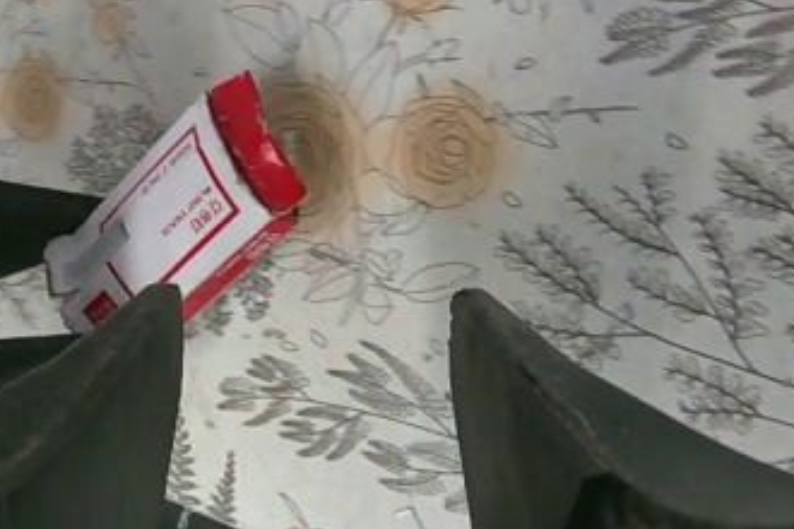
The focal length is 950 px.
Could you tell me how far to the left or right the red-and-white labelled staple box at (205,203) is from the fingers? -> left 2.6 cm
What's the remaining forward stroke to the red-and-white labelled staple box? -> 5.9 cm
